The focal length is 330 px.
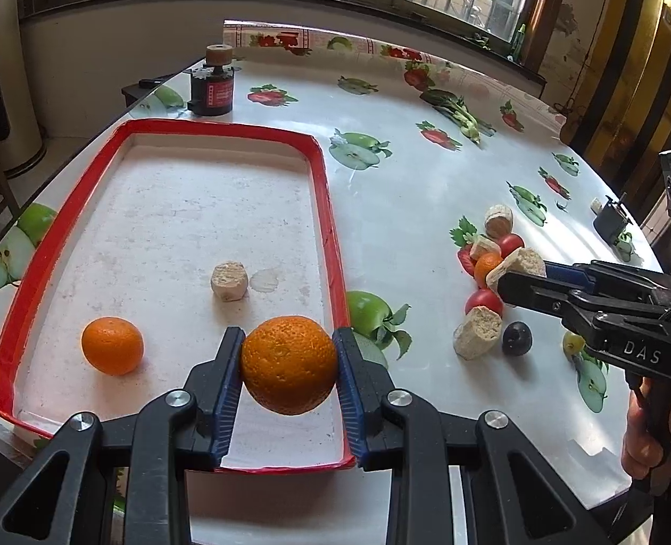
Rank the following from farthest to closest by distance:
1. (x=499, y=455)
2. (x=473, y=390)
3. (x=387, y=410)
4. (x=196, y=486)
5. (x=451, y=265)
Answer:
(x=451, y=265) → (x=473, y=390) → (x=196, y=486) → (x=387, y=410) → (x=499, y=455)

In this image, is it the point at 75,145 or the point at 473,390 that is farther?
the point at 75,145

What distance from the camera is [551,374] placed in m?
0.239

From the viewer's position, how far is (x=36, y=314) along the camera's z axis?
5.73 inches

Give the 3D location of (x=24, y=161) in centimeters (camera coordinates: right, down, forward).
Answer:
(-171.0, -60.2, 112.7)

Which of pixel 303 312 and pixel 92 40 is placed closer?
pixel 303 312

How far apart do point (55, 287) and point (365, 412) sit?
8.78 inches

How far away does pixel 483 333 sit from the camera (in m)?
0.208

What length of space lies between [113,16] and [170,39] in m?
0.357

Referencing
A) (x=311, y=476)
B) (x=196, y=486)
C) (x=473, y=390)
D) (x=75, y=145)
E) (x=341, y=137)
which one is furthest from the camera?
(x=75, y=145)

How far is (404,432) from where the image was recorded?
73mm

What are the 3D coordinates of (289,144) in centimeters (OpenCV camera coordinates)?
(-4.5, -13.3, 32.1)

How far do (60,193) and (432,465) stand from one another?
1.042 ft

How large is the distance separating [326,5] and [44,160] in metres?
1.730

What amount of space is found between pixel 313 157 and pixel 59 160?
1849mm

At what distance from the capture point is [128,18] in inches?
37.39

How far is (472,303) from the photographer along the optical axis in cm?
24.1

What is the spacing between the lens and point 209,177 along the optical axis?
27.8 cm

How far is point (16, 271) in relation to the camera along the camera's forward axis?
6.27 inches

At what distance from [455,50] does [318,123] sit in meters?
1.190

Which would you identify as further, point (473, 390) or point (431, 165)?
point (431, 165)

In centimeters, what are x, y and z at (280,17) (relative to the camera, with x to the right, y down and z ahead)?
(-19.2, -106.7, 105.6)

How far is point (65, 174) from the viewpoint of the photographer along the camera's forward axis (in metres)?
0.215
